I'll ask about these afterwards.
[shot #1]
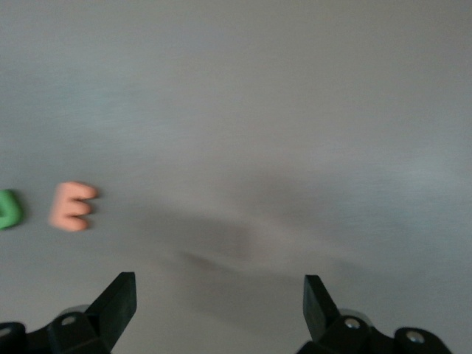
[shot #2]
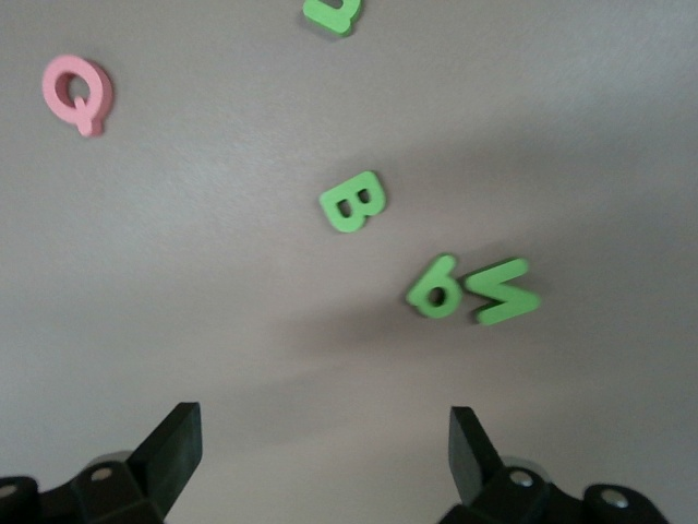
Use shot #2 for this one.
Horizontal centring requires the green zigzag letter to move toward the left.
